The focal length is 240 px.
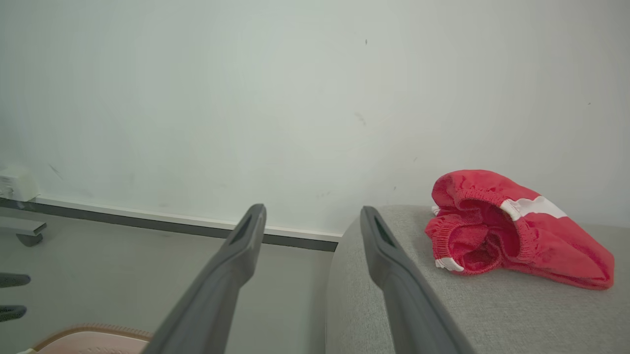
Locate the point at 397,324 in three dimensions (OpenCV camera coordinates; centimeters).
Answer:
(2.4, 3.7, 6.9)

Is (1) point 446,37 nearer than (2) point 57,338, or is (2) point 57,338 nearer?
(2) point 57,338

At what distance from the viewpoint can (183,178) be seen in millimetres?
698

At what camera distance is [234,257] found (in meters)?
0.080

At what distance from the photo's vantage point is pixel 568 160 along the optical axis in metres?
0.592

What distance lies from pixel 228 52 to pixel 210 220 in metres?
0.484

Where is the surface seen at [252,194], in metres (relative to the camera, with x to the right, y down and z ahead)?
(-0.183, -0.004, 0.709)

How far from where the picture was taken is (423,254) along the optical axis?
308 mm

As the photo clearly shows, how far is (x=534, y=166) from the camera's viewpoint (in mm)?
608

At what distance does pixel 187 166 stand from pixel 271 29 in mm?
423

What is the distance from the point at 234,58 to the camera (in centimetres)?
53.7

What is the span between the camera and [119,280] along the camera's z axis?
0.615 m

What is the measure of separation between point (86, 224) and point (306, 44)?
904 mm

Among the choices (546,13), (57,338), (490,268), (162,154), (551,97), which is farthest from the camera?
(162,154)

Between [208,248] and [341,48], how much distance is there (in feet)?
2.187

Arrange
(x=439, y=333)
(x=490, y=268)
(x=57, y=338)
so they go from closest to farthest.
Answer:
(x=439, y=333) < (x=490, y=268) < (x=57, y=338)

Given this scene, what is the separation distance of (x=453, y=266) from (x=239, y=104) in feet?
1.836

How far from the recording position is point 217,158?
65.9 cm

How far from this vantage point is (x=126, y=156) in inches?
26.52

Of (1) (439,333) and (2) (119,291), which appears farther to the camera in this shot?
(2) (119,291)

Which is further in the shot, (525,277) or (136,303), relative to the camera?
(136,303)

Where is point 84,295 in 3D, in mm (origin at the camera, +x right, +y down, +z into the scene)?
(-569, 246, 565)

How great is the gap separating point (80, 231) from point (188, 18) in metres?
0.740
